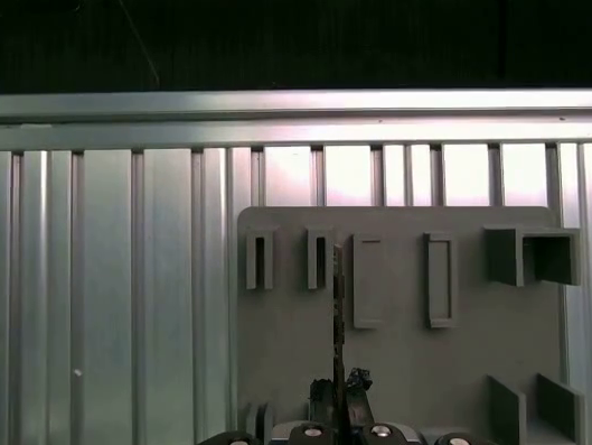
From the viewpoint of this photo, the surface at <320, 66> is 1081 millimeters away.
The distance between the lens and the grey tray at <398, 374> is 283 millimeters.
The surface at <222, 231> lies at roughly 291 millimeters from the camera.
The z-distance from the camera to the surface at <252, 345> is 285 millimeters.
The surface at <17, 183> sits 294 millimeters from the camera.
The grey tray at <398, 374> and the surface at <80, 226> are 227 millimeters apart.
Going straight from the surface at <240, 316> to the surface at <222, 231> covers 56 millimeters.
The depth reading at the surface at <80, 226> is 292 millimeters.
